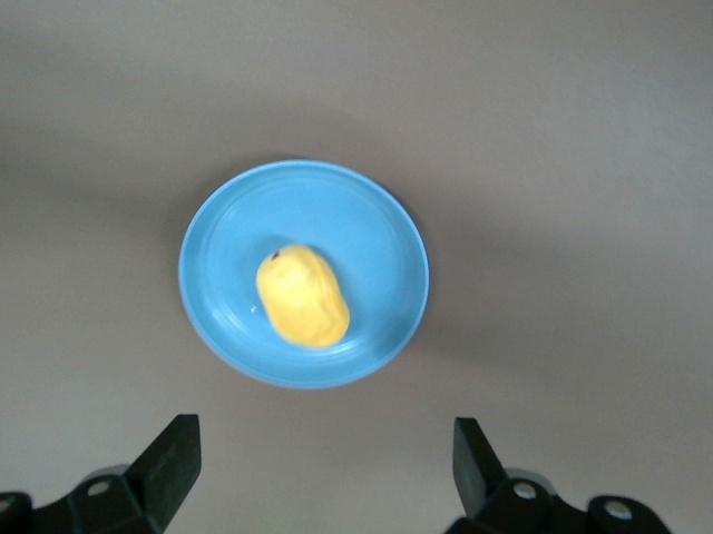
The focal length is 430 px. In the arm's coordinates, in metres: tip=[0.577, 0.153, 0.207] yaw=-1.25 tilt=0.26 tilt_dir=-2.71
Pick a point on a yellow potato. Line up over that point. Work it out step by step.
Yellow potato: at (295, 280)
Where the gripper would land: (335, 253)
Error right in the image ≈ -0.028 m
Error up in the image ≈ -0.006 m
Image right, in the arm's axes = (cos(yaw), sin(yaw)) = (cos(-1.25), sin(-1.25)) = (0.315, -0.949)
Image up, in the arm's axes = (-sin(yaw), cos(yaw)) = (0.949, 0.315)
Move = error right * image right + error up * image up = -0.028 * (0.315, -0.949) + (-0.006) * (0.949, 0.315) = (-0.015, 0.025) m
Goal = tip + move = (0.577, 0.153) + (-0.015, 0.025) = (0.562, 0.178) m
Distance to move = sqrt((-0.015)^2 + 0.025^2) = 0.029 m
Already lined up (within 0.02 m)? 0.029 >= 0.02, so no
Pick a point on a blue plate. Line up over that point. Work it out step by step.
Blue plate: at (318, 205)
Where the gripper would land: (335, 253)
Error right in the image ≈ -0.013 m
Error up in the image ≈ 0.040 m
Image right, in the arm's axes = (cos(yaw), sin(yaw)) = (cos(-1.25), sin(-1.25)) = (0.315, -0.949)
Image up, in the arm's axes = (-sin(yaw), cos(yaw)) = (0.949, 0.315)
Move = error right * image right + error up * image up = -0.013 * (0.315, -0.949) + 0.040 * (0.949, 0.315) = (0.034, 0.025) m
Goal = tip + move = (0.577, 0.153) + (0.034, 0.025) = (0.611, 0.178) m
Distance to move = sqrt(0.034^2 + 0.025^2) = 0.042 m
Already lined up (within 0.02 m)? 0.042 >= 0.02, so no
